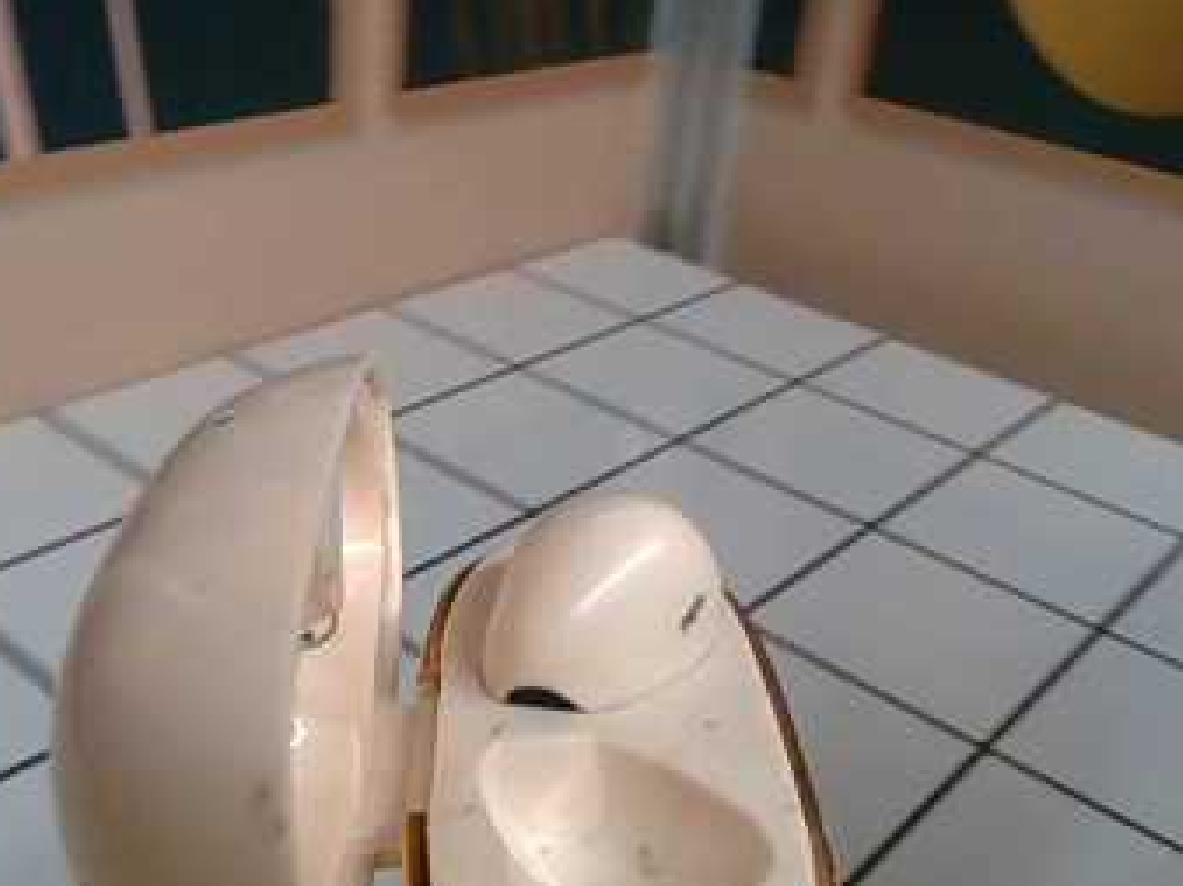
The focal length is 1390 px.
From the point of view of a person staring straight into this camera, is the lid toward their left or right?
right

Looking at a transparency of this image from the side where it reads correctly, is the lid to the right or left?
left

